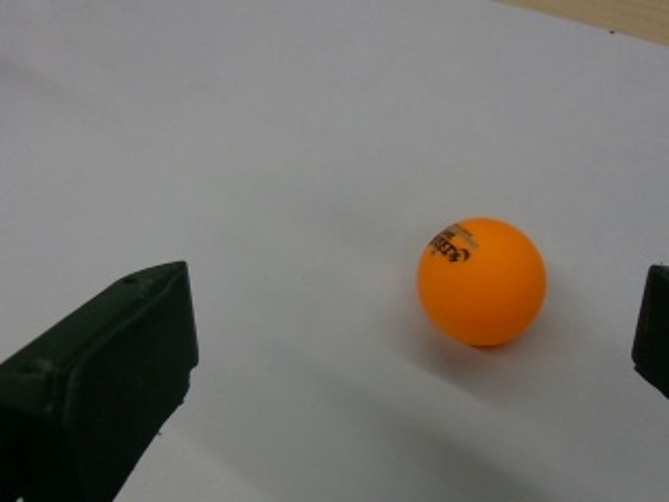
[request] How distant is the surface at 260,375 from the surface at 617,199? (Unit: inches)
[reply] 6.1 in
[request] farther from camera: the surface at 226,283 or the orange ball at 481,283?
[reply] the surface at 226,283
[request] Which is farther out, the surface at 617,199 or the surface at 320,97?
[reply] the surface at 320,97
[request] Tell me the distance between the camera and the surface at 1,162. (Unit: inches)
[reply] 8.7 in
